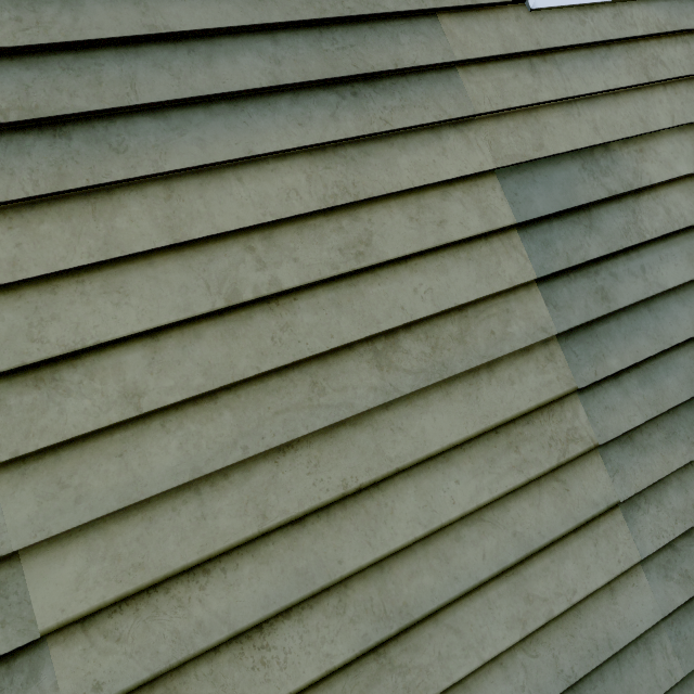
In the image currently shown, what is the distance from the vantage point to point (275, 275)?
123cm

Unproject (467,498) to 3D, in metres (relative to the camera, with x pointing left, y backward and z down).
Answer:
(-0.45, -1.30, 0.57)

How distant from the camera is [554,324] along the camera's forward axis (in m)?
1.47

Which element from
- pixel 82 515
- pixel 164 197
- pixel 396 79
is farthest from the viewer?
pixel 396 79

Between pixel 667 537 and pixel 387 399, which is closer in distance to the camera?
pixel 387 399

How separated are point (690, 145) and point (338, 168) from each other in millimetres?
1885

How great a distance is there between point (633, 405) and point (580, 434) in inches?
12.4

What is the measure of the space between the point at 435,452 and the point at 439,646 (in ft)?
2.20

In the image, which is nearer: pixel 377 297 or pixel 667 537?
pixel 377 297

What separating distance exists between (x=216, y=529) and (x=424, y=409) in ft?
2.68

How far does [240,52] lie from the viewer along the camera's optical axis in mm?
1297

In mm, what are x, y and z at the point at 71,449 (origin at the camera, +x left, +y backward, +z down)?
(834, -1049, 310)

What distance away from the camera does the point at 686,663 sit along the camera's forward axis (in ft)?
4.73

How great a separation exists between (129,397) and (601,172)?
2.18 m

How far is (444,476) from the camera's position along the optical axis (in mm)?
1300

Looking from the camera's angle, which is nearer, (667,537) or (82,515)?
(82,515)

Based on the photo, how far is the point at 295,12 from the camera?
1356 mm

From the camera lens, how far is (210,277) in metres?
1.19

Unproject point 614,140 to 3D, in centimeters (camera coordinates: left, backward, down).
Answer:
(-128, -167, -99)

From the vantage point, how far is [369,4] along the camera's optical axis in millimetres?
1436

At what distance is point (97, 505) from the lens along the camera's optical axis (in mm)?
1037

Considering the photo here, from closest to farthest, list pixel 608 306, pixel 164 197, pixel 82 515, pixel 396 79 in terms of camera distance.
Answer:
1. pixel 82 515
2. pixel 164 197
3. pixel 396 79
4. pixel 608 306

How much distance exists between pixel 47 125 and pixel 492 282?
65.6 inches
